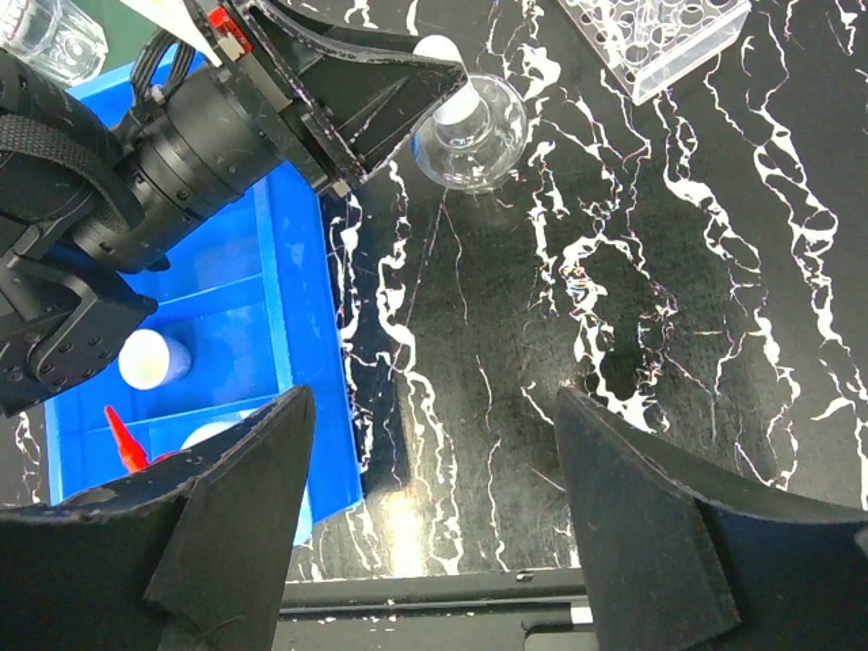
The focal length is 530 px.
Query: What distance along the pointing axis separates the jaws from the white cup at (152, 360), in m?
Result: 0.161 m
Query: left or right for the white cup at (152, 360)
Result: Left
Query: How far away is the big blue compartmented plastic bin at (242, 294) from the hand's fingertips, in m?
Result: 0.291 m
